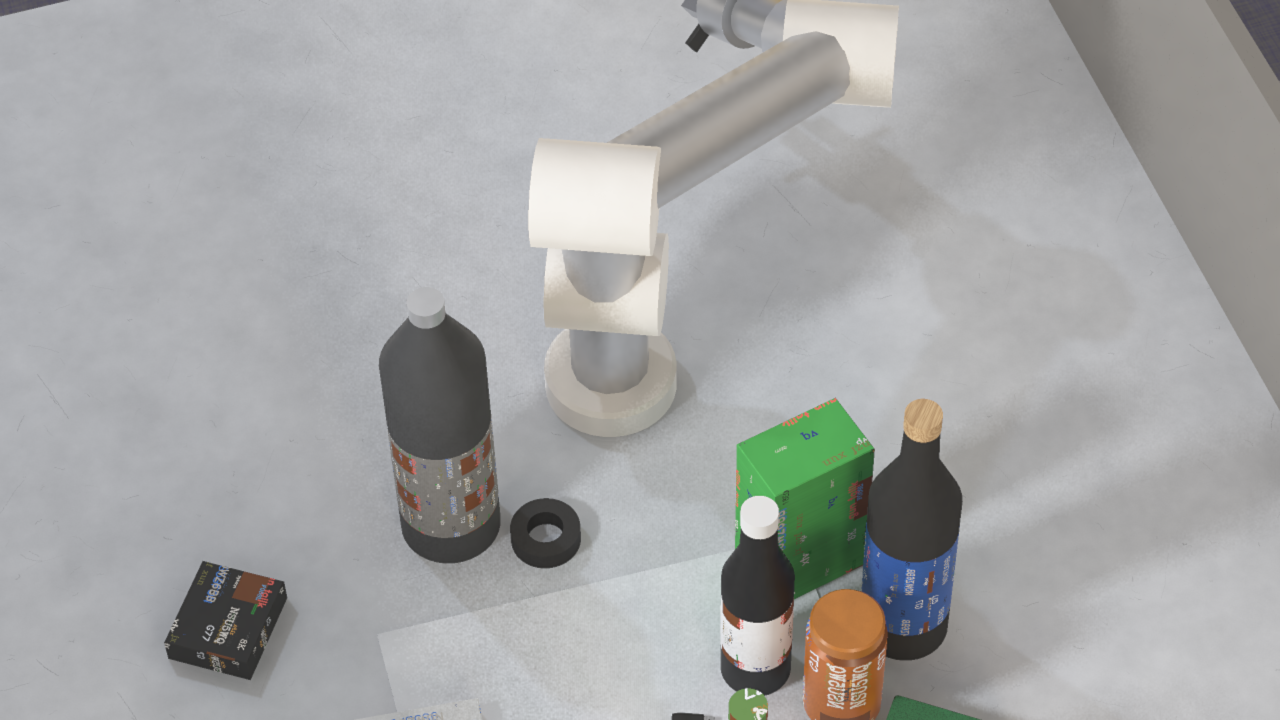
Query: Which one is more distant from the lens: the box located at (x=226, y=620) or the spot at pixel (x=160, y=109)?
Result: the spot at pixel (x=160, y=109)
Query: Can you tell how far the bottle located at (x=757, y=604) is from the camera?
Result: 2.5m
Query: Estimate the distance that separates the bottle located at (x=757, y=604) and the box located at (x=226, y=620).
Result: 0.5m
Query: How far does the camera sit from the spot at pixel (x=402, y=344)?
Result: 2.5m
Query: Based on this photo, what's the distance between the spot at pixel (x=756, y=697) and the spot at pixel (x=620, y=181)?
Result: 0.4m
Query: For this image, determine the depth of the spot at pixel (x=756, y=697).
Result: 2.3m
Query: In this picture, how far from the camera is the spot at pixel (x=912, y=539)?
Result: 2.4m
Query: If you measured straight from the spot at pixel (x=912, y=539) to the spot at pixel (x=402, y=344) with a ruler, what would you get?
Result: 0.4m
